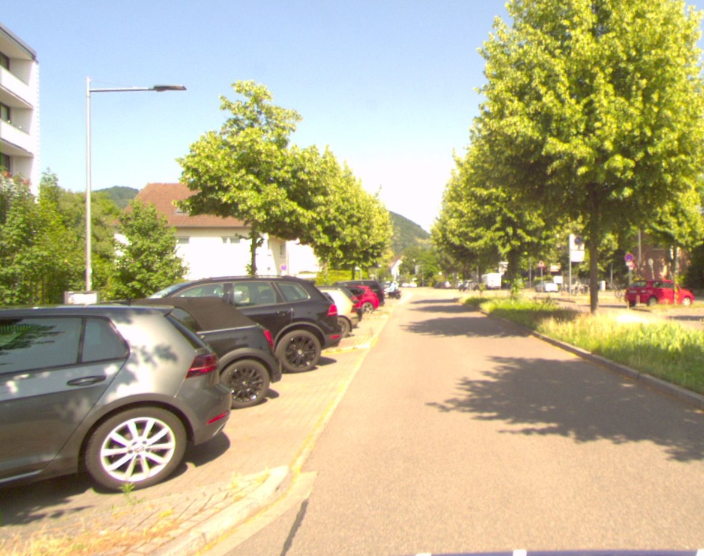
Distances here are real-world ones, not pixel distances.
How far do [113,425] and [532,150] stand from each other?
9035mm

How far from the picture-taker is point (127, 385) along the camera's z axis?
4.90 metres

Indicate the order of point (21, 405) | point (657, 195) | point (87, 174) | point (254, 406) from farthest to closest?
point (87, 174), point (657, 195), point (254, 406), point (21, 405)

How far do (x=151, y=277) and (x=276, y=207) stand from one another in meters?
26.5

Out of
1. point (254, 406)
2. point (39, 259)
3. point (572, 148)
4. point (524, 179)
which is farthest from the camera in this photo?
point (39, 259)

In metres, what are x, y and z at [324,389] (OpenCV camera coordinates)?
(-0.31, 1.77, 9.21)

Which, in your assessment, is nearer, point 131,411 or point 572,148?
point 131,411

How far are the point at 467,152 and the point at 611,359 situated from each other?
16.8 metres

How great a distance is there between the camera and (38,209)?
22218mm

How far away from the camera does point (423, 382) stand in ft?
29.7

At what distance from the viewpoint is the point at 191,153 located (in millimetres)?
12502

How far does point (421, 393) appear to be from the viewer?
8.14 m

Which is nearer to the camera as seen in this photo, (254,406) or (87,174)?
(254,406)

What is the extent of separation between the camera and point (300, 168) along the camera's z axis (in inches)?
492

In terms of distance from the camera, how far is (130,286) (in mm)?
36104

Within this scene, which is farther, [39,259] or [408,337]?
[39,259]

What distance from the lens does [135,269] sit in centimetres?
3596

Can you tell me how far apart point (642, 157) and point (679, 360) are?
16.0ft

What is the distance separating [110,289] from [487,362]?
3046 centimetres

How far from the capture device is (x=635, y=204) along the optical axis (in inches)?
485

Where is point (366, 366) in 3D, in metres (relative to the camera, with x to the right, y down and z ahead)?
(0.41, 1.73, 11.09)

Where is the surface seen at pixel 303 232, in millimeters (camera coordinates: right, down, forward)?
(-891, -1015, 13156)

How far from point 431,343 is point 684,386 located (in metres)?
8.53
